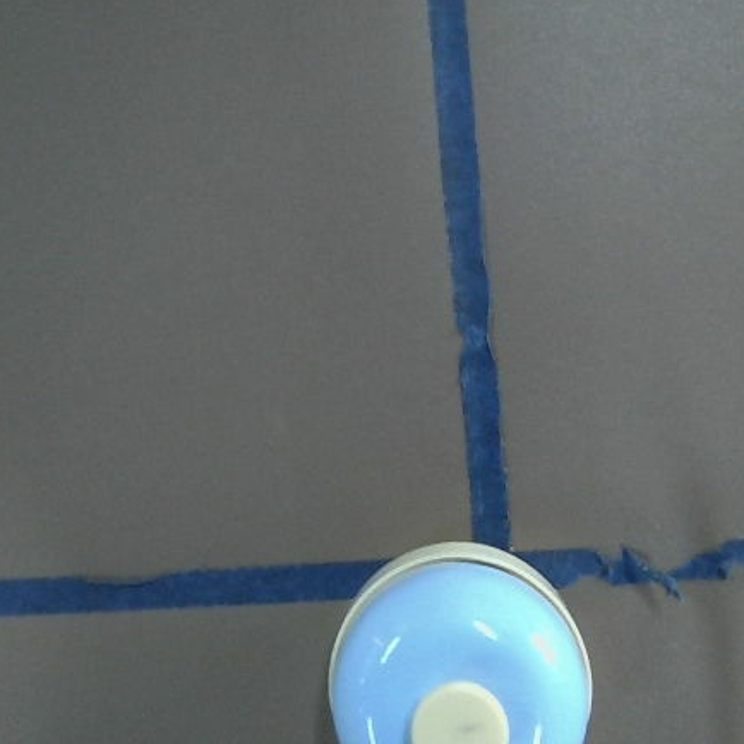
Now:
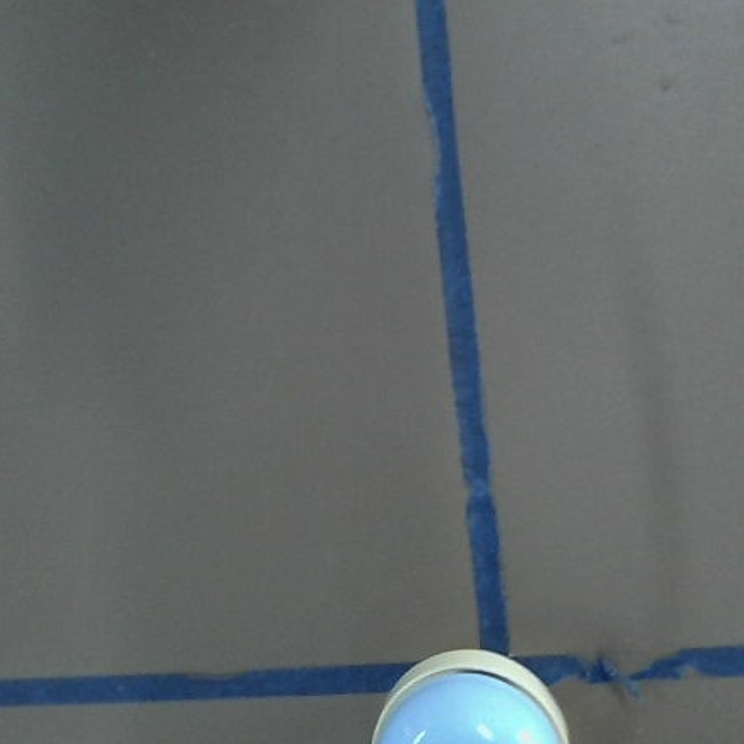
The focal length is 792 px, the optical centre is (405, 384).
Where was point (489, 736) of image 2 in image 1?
[493, 635]
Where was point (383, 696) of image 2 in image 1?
[345, 603]
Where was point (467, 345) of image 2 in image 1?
[465, 157]
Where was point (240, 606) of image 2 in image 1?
[160, 488]
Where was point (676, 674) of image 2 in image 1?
[720, 572]
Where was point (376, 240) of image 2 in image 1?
[353, 24]
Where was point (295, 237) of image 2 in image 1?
[250, 18]
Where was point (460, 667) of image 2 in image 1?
[451, 557]
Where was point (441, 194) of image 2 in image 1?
out of view
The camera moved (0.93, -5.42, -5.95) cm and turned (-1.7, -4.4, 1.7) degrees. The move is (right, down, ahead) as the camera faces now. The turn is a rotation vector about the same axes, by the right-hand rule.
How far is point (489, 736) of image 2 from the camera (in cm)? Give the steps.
Match in image 1: (493, 635)
Lens distortion: small
With the camera's turn undone = (493, 635) rotated by (1.7, 4.4, -1.7) degrees = (561, 609)
Shift in y = 609 - 736 = -127 px
Pixels from centre = 609 - 384 = 225 px
Depth = (focal length * move down - pixels from centre * move ahead) / shift = (792 * (-5.42) - 225 * (-5.95)) / (-127) = (-4292.64 - (-1338.75)) / (-127) = -2953.89 / (-127) = 23.3 cm
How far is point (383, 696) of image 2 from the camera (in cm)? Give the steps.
Match in image 1: (345, 603)
Lens distortion: small
With the camera's turn undone = (345, 603) rotated by (1.7, 4.4, -1.7) degrees = (412, 578)
Shift in y = 578 - 696 = -118 px
Pixels from centre = 578 - 384 = 194 px
Depth = (focal length * move down - pixels from centre * move ahead) / shift = (792 * (-5.42) - 194 * (-5.95)) / (-118) = (-4292.64 - (-1154.3)) / (-118) = -3138.34 / (-118) = 26.6 cm
